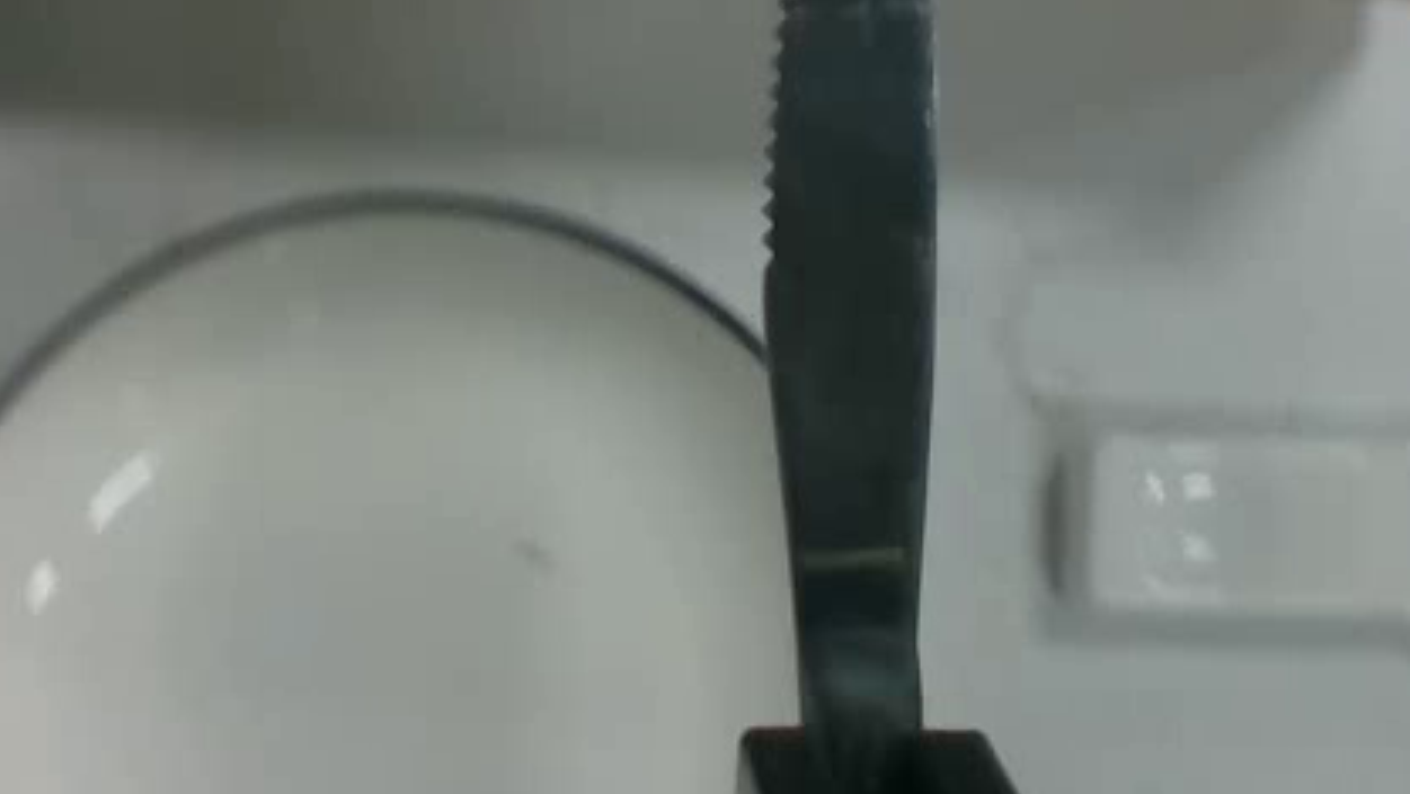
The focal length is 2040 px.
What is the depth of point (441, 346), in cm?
37.0
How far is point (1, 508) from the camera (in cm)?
36.9
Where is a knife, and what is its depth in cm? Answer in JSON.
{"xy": [853, 59], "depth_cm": 17.1}
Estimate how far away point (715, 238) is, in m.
0.378
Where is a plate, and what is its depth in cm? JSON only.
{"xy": [349, 599], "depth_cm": 37.1}
